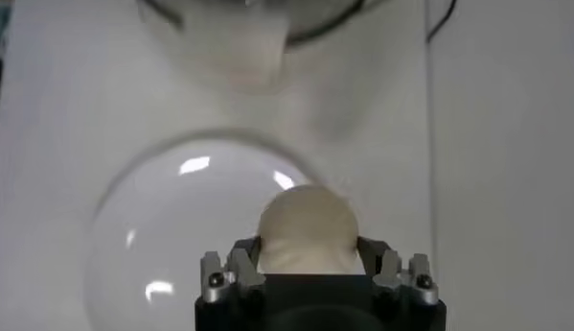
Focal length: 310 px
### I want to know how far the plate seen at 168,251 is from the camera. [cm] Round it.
Looks like 40 cm.

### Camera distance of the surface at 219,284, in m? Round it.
Approximately 0.14 m.

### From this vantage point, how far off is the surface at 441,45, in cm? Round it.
Roughly 49 cm.

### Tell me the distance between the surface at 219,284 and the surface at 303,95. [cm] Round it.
Somewhere around 35 cm.

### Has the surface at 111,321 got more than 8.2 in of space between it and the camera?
yes

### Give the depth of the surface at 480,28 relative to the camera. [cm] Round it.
It's about 40 cm away.

